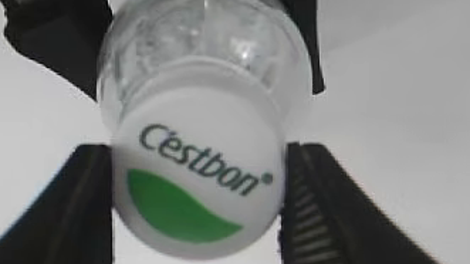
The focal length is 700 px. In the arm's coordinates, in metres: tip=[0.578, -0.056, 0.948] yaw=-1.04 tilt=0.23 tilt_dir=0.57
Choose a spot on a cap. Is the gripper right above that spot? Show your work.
Cap: at (193, 192)
Spot straight below the gripper: (201, 198)
Offset right in the image: about -0.002 m
Offset up in the image: about 0.002 m
Image right, in the arm's axes = (cos(yaw), sin(yaw)) = (cos(-1.04), sin(-1.04)) = (0.506, -0.862)
Image up, in the arm's axes = (-sin(yaw), cos(yaw)) = (0.862, 0.506)
Move = offset right * image right + offset up * image up = -0.002 * (0.506, -0.862) + 0.002 * (0.862, 0.506) = (0.001, 0.003) m
Target = tip + move = (0.578, -0.056) + (0.001, 0.003) = (0.579, -0.053) m
Distance to move = sqrt(0.001^2 + 0.003^2) = 0.003 m
Lined up (within 0.02 m)? 0.003 < 0.02, so yes
